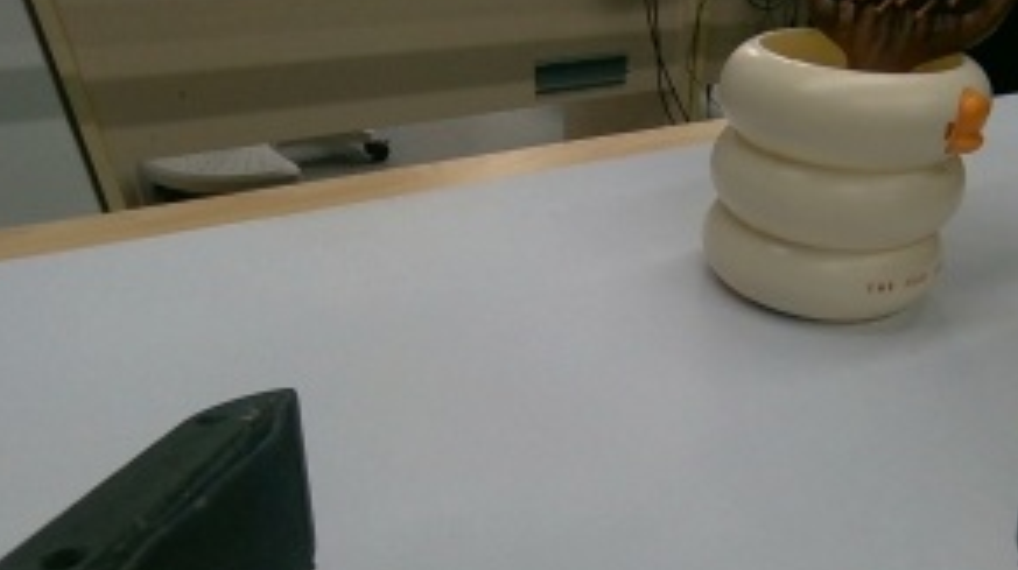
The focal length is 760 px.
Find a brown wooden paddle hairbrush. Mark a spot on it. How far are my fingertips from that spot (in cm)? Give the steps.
Where the fingertips would meet: pixel (650, 421), depth ≈ 11.4 cm
Brown wooden paddle hairbrush: pixel (907, 5), depth ≈ 27.9 cm
Ahead = object depth − fingertip depth = 27.9 − 11.4 = 16.5 cm
Right of the fingertips ≈ 10.9 cm
Down from the fingertips ≈ -14.3 cm
Straight-line distance = √(ahead² + right² + down²) = √(16.5² + 10.9² + (-14.3)²) = 24.4 cm
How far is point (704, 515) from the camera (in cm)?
22.4
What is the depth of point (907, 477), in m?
0.240
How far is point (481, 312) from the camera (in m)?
0.315
